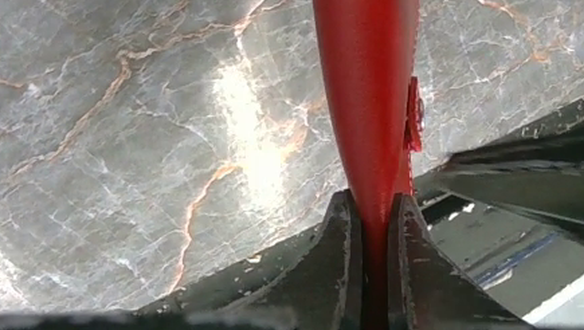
For this photo, is the point at (338,107) or the point at (179,26) closer to the camera? The point at (338,107).
For this photo, is the point at (242,183) or the point at (565,95) closer to the camera? The point at (242,183).
For this photo, is the point at (572,46) or the point at (218,230) closer to the camera? The point at (218,230).
If I'm looking through this camera, how far away is the point at (278,67)? Roughly is fine. Spell it out. Twenty-seven centimetres.
